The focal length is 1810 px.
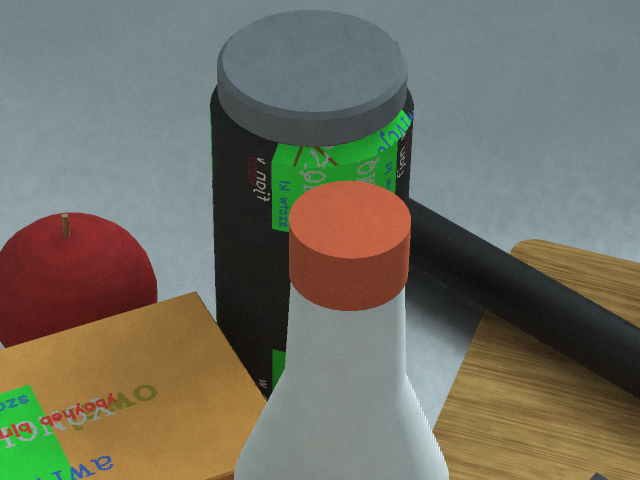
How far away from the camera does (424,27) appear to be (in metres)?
0.93

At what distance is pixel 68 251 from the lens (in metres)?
0.70

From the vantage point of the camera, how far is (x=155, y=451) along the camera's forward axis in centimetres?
62.1

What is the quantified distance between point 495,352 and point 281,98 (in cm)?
17.5

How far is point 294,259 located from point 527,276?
31.2 centimetres

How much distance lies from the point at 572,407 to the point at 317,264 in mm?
307

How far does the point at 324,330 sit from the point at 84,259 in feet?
0.86

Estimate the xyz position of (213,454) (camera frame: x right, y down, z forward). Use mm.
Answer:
(-36, 73, 621)

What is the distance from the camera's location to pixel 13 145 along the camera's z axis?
33.51 inches

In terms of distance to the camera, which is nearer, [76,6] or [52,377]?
[52,377]

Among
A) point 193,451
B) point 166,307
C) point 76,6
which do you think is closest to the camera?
point 193,451

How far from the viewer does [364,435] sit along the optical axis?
46.9cm

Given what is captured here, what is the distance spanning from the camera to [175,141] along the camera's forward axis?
0.85 meters

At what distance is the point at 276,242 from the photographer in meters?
0.65

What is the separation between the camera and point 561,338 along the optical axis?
28.66 inches

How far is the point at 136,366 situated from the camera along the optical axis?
0.65m

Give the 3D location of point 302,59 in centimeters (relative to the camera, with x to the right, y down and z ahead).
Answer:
(-0.6, -6.4, 64.3)

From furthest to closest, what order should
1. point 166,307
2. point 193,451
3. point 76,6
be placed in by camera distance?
1. point 76,6
2. point 166,307
3. point 193,451

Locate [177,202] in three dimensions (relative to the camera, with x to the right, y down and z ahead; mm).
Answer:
(-64, -17, 820)

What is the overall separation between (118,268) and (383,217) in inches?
10.77

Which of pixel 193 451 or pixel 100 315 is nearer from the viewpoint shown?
pixel 193 451

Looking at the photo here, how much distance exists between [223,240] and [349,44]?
0.09m

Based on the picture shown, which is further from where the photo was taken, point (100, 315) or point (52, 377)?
point (100, 315)
